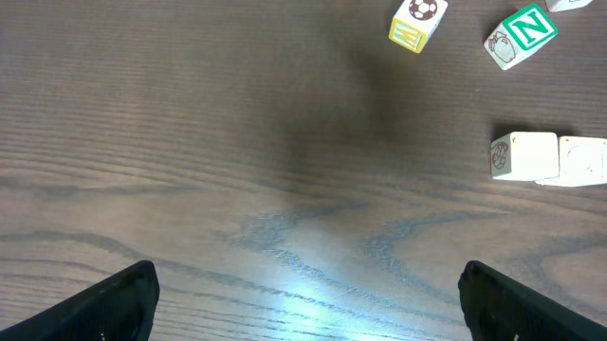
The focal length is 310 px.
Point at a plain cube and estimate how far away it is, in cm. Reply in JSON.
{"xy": [524, 151], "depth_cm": 20.7}
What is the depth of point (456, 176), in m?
0.24
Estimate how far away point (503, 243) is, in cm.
22.9
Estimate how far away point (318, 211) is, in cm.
24.8
